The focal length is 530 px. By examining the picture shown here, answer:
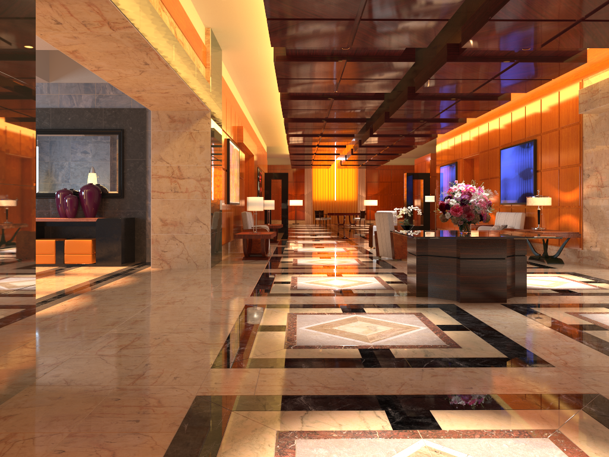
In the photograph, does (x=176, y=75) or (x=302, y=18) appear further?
(x=176, y=75)

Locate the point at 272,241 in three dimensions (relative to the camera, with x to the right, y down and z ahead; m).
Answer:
(-0.97, 1.01, 15.75)

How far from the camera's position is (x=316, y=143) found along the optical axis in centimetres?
1841

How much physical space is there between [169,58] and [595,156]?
7.68m

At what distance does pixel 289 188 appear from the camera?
3347cm

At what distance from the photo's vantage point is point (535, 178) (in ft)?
38.7

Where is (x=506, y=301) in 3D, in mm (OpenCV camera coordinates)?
(2244, 1051, 5856)

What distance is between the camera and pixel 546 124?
445 inches

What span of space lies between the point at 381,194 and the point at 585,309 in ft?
92.6

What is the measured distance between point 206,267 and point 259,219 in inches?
485

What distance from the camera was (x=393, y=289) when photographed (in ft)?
22.4

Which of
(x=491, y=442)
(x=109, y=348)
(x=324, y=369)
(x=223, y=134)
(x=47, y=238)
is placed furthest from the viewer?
(x=223, y=134)

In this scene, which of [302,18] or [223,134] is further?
[223,134]

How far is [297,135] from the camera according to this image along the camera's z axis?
54.8ft

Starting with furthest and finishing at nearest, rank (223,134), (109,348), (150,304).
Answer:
1. (223,134)
2. (150,304)
3. (109,348)

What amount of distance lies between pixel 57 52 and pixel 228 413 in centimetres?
956

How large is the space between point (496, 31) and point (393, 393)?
526 centimetres

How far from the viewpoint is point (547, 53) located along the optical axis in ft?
26.0

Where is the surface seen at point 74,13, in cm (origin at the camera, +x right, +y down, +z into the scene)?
(-199, -167, 456)

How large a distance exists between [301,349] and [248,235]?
6.42m

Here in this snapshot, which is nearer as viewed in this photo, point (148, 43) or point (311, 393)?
point (311, 393)

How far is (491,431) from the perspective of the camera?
8.20ft

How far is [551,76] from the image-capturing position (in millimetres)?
8937
